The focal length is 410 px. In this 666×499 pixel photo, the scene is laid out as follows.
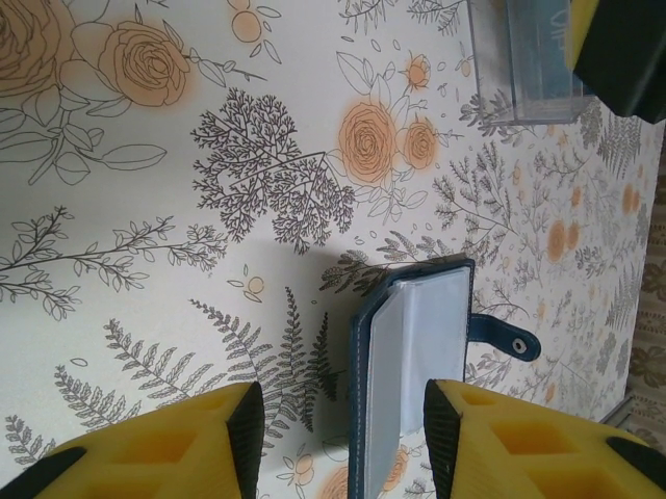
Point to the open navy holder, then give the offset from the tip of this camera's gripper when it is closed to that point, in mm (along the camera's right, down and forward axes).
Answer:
(416, 364), offset (45, 33, 144)

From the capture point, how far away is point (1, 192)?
4.49 inches

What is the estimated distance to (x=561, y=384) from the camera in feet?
1.428

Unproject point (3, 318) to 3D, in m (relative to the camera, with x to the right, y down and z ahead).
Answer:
(-0.098, 0.020, 0.118)

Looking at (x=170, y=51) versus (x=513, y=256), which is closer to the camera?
(x=170, y=51)

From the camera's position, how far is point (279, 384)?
18.7cm

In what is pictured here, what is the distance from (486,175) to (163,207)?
0.218m

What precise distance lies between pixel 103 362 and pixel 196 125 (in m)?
0.089

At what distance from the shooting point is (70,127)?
4.82 inches

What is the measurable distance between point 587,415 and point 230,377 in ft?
1.727

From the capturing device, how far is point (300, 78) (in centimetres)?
17.3

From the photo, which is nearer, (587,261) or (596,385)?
(587,261)

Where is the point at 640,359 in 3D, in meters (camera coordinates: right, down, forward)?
(0.498, 0.179, 0.656)

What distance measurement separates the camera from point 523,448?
71 millimetres

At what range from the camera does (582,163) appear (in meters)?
0.396

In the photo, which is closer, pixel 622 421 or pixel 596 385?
pixel 596 385

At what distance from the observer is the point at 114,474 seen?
0.057 meters

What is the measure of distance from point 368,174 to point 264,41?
79 millimetres
